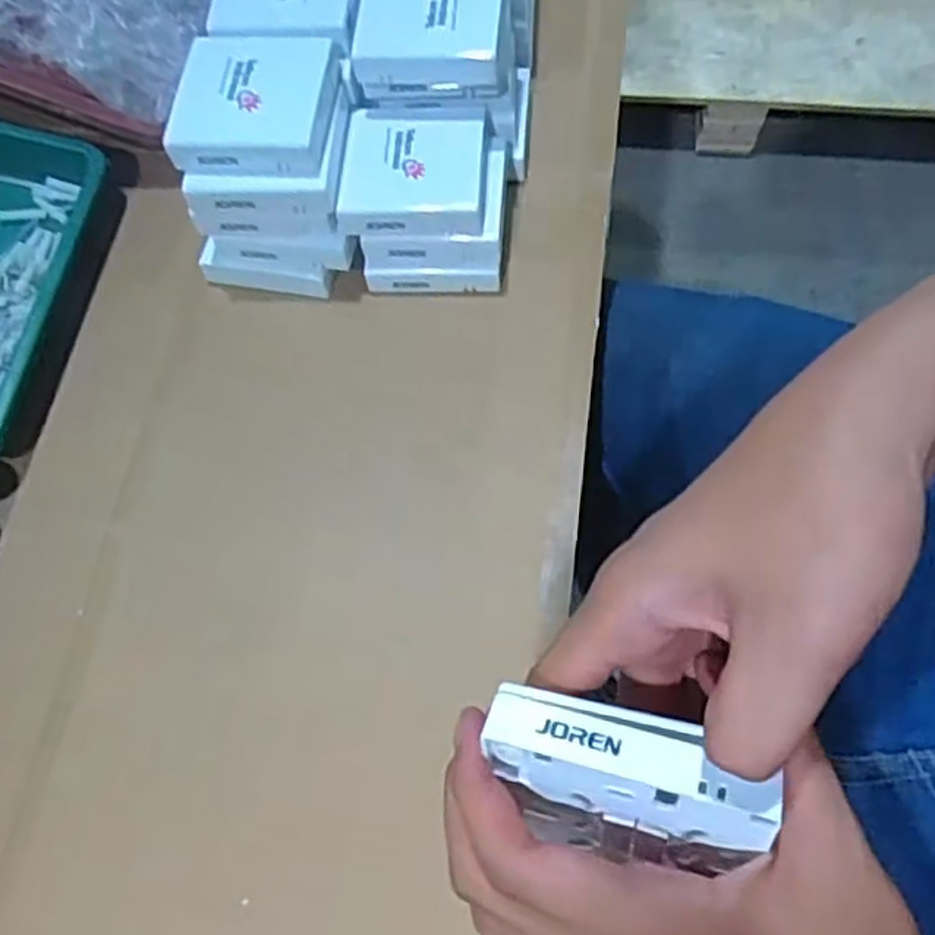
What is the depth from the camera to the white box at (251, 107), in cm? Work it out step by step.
Edge pixels: (172, 107), (334, 107)
True size parallel to the image plane: about 9.3 cm
Size in pixels = 334 - 172 = 162 px
Focal length: about 830 px
Depth = focal length * true size / size in pixels = 830 * 9.3 / 162 = 47.6 cm
